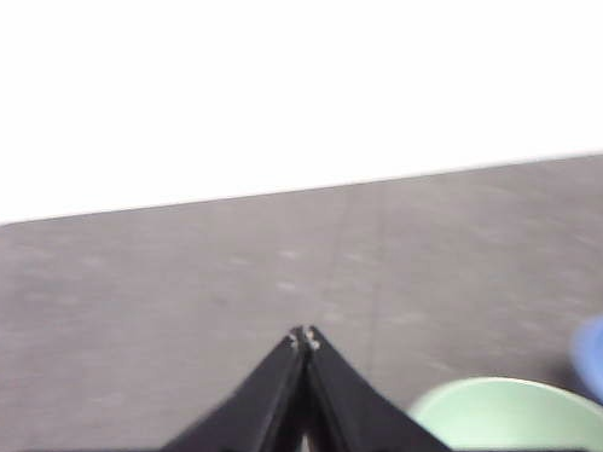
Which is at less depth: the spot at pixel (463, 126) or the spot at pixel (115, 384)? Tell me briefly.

It looks like the spot at pixel (115, 384) is nearer.

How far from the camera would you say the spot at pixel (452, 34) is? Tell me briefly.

Estimated at 80.7 centimetres.

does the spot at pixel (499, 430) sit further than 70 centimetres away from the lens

no

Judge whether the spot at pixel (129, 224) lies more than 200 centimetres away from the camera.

no

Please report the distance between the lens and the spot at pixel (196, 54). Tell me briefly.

The spot at pixel (196, 54) sits about 75.7 centimetres away.

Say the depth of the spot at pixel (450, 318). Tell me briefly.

The depth is 56.3 centimetres.

